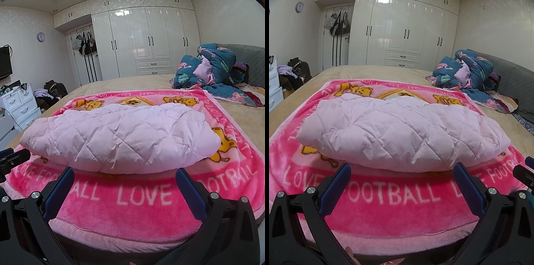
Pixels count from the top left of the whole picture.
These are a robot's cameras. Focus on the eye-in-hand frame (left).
Q1. What's the camera's distance to the wardrobe at (146,39), in centimeters?
A1. 215.9 cm or so.

Q2. how far the spot at (127,67) from the wardrobe at (146,39)
Use centimeters.
A2. About 82.6 cm apart.

Q3. Give me the depth of the spot at (152,137). Use centimeters.
A3. That's 26.8 cm.

Q4. Give me the range from the camera to the spot at (117,188). Use centimeters.
A4. Roughly 27.2 cm from the viewpoint.

Q5. How far from the camera would you say the spot at (225,115) is, in centimeters?
A5. I'd estimate 50.2 cm.

Q6. Give an estimate of the distance between the spot at (117,188) and the spot at (152,137). Use centimeters.
A6. I get 14.4 cm.

